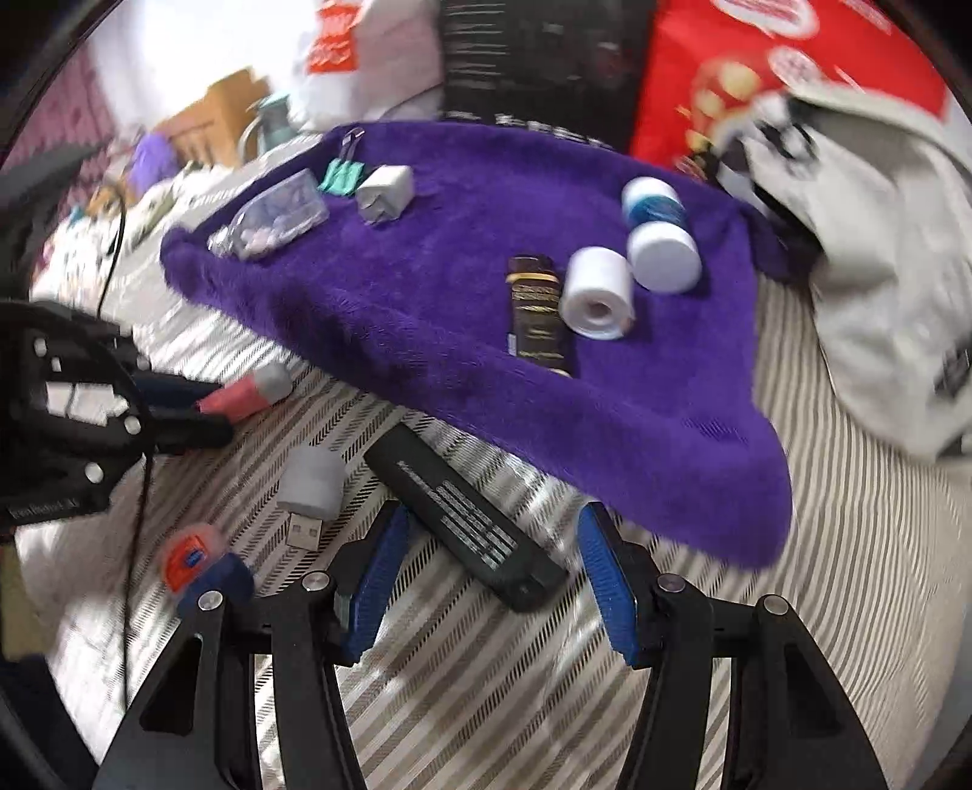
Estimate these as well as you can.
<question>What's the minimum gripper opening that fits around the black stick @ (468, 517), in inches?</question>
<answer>0.8 in</answer>
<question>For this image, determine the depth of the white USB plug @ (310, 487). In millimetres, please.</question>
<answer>109 mm</answer>
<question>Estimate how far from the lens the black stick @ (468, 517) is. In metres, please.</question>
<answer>0.114 m</answer>
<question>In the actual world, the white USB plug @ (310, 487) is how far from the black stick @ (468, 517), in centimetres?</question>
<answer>5.2 cm</answer>
